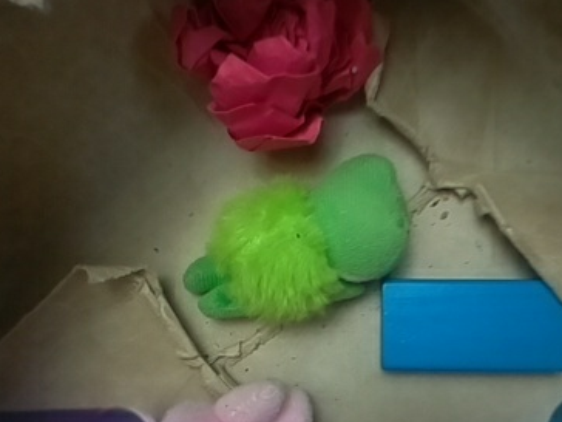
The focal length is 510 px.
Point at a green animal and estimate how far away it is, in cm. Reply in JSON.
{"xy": [304, 245], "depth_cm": 13.8}
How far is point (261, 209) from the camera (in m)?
0.141
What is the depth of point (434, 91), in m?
0.166
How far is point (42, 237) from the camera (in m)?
0.163
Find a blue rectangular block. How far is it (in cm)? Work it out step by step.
Pixel: (474, 325)
Edge pixels: (478, 280), (478, 373)
Size in pixels = 373 - 280 = 93 px
Actual size ≈ 2.7 cm
Distance = focal length · actual size / size in pixels = 510 · 2.7 / 93 = 14.8 cm
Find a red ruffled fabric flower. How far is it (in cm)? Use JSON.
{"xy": [277, 53], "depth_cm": 12.8}
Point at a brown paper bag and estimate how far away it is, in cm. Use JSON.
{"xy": [5, 193], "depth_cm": 14.5}
